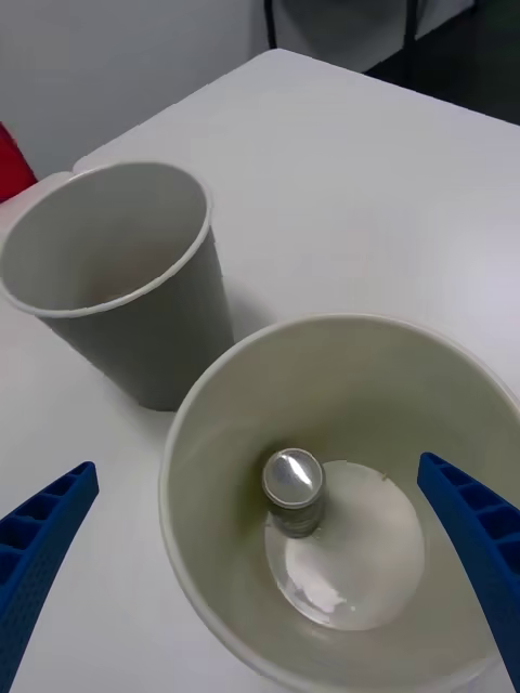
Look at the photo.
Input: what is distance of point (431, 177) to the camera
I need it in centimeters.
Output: 68.6 cm
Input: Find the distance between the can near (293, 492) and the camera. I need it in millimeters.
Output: 335 mm
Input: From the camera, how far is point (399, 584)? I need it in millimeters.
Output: 380 mm
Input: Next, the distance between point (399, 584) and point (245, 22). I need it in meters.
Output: 2.180 m
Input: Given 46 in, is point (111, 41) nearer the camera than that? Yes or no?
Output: no
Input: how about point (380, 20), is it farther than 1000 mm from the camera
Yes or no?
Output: yes
